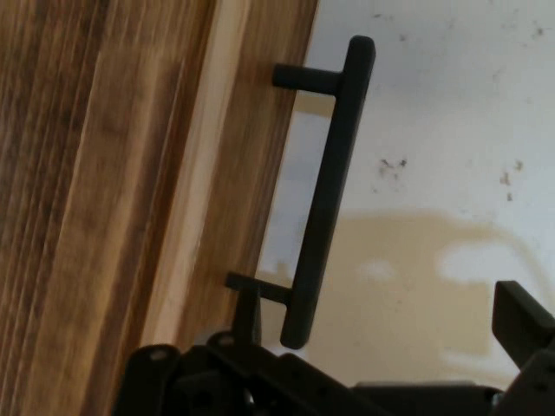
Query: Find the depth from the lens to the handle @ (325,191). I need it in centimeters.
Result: Close to 30.0 cm.
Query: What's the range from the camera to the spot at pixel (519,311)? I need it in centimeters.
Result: 15.2 cm, roughly.
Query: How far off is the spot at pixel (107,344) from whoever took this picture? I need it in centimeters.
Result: The spot at pixel (107,344) sits about 26.0 cm away.
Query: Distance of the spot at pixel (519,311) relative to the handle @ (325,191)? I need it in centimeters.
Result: Looks like 15.8 cm.
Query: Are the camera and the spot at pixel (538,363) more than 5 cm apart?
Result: Yep.
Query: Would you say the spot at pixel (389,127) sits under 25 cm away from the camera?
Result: Nope.
